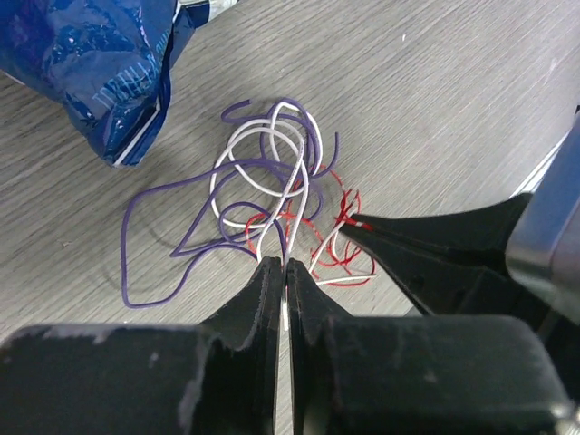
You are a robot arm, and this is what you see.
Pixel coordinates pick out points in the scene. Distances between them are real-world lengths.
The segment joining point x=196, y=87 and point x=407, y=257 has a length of 116 mm.
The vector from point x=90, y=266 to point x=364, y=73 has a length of 172 mm.
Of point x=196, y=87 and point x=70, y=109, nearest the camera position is point x=70, y=109.
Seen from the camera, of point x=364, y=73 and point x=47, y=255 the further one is point x=364, y=73.
